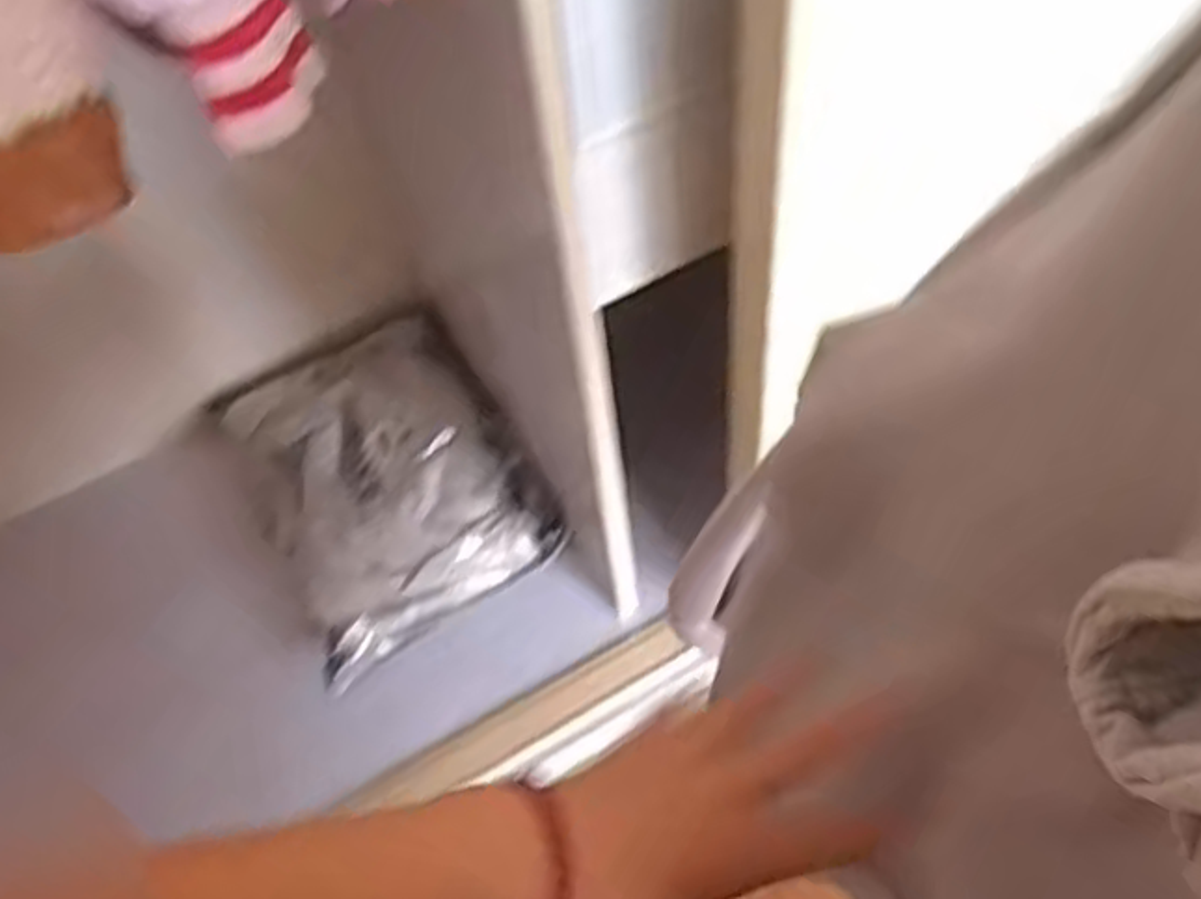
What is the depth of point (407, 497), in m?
1.238
